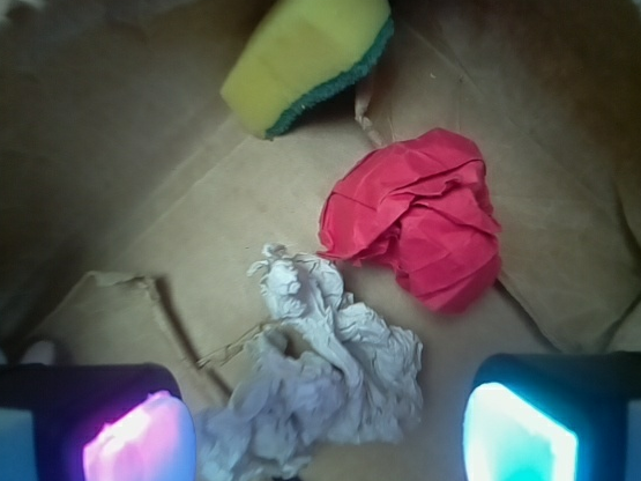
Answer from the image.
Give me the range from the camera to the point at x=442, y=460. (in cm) That's 13.2 cm.
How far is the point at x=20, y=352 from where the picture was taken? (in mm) Approximately 142 mm.
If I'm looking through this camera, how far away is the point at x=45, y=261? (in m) Close to 0.147 m.
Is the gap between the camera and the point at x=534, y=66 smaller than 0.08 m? Nope.
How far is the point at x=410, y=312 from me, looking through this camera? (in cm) Somewhere near 14.1 cm.
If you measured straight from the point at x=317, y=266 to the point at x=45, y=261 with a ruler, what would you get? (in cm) Close to 11.3 cm.
